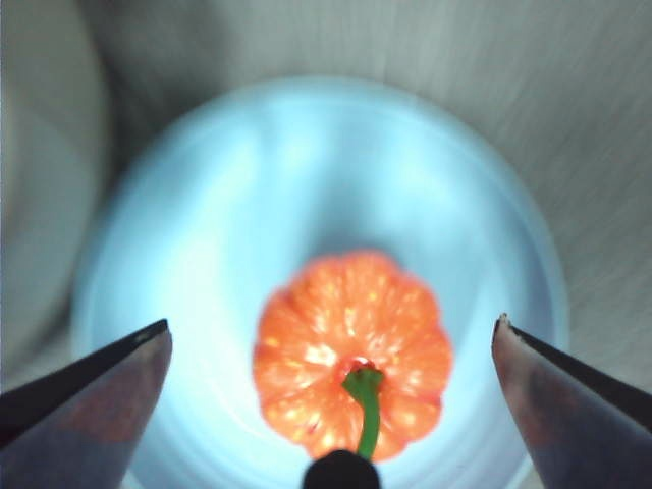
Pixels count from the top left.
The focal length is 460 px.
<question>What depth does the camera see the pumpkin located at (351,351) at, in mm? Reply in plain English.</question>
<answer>I'd estimate 157mm.</answer>
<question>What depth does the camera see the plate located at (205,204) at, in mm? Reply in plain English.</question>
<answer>I'd estimate 215mm.</answer>
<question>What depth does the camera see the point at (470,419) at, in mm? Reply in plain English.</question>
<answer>I'd estimate 207mm.</answer>
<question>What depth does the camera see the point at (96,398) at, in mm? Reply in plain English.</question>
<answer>I'd estimate 93mm.</answer>
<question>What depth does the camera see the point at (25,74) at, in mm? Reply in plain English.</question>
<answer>I'd estimate 133mm.</answer>
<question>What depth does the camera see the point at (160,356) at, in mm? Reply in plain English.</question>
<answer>I'd estimate 120mm.</answer>
